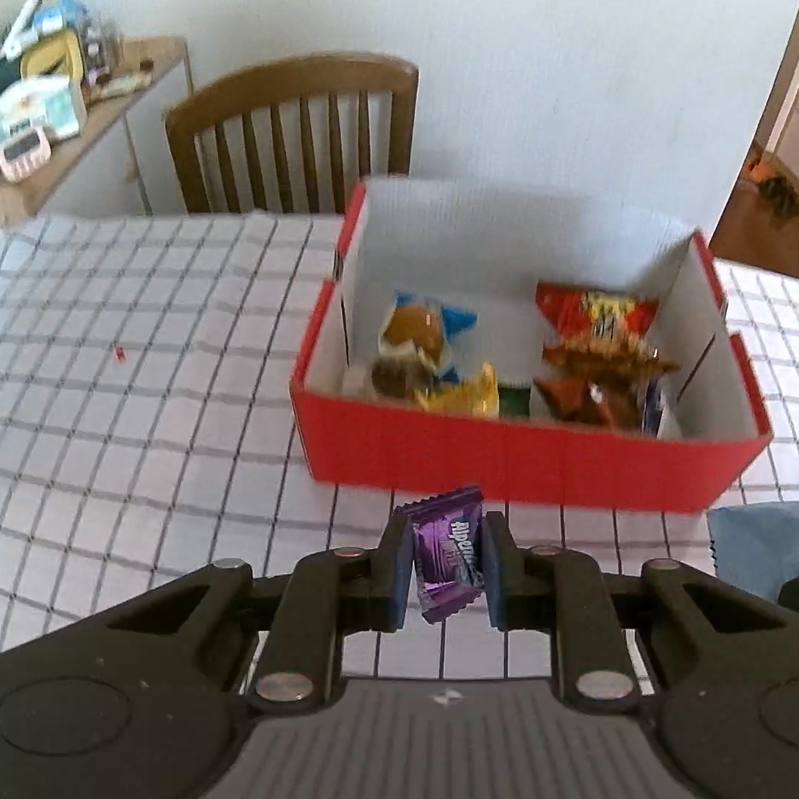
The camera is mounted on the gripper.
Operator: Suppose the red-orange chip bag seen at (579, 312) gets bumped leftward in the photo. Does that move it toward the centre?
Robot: yes
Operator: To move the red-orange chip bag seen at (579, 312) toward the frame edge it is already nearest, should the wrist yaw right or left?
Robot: left
